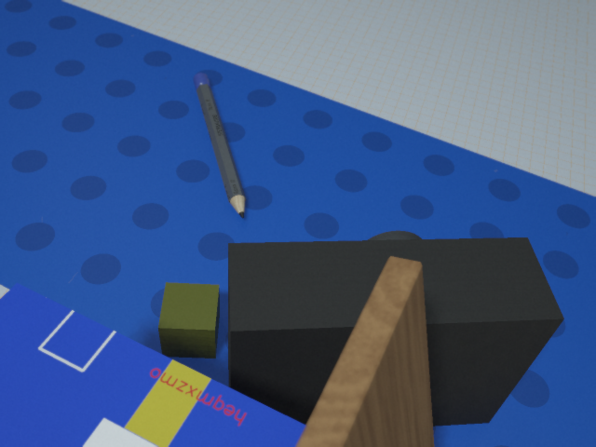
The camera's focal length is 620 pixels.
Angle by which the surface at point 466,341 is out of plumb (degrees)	0°
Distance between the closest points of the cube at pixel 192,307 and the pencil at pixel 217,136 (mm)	58 millimetres
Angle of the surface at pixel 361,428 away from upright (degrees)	17°
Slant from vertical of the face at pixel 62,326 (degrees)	90°
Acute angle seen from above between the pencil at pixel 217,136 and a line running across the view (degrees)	74°
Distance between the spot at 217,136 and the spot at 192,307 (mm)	130 millimetres
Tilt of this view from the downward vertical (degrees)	42°
